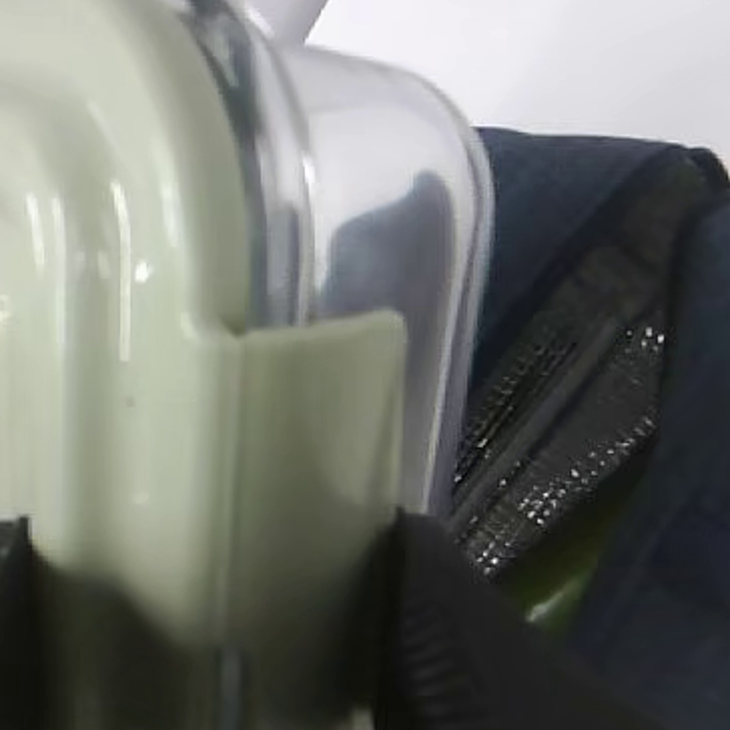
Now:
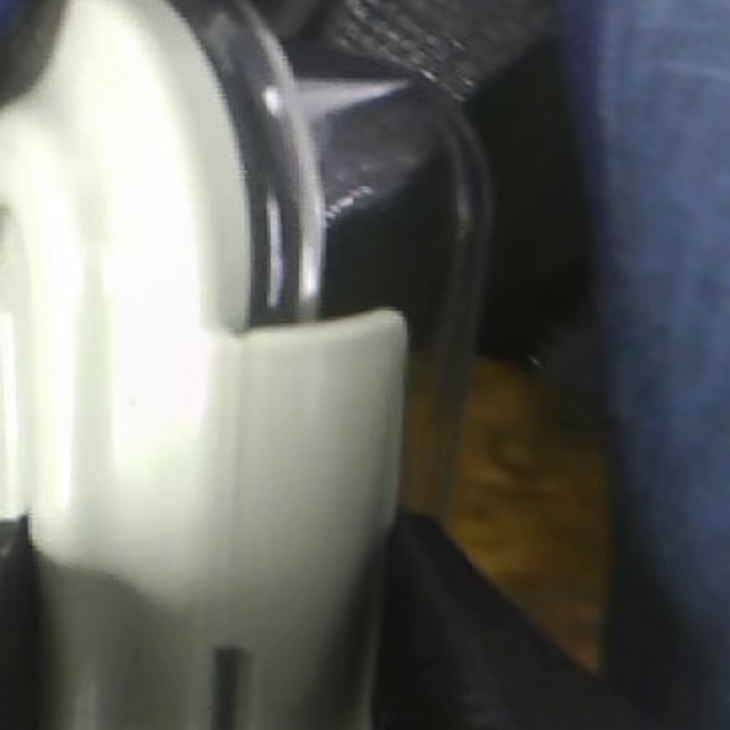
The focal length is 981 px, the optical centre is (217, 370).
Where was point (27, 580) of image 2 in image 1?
on the gripper
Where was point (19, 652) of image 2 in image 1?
on the gripper
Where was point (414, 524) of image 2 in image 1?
on the gripper
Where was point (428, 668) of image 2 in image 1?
on the gripper
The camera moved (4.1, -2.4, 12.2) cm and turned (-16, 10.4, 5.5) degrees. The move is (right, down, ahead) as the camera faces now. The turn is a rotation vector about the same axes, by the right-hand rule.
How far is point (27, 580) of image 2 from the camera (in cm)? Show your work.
In image 1: it moves with the camera, so can't triangulate
Depth: about 10.1 cm
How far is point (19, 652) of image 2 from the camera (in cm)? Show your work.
In image 1: it moves with the camera, so can't triangulate
Depth: about 9.6 cm
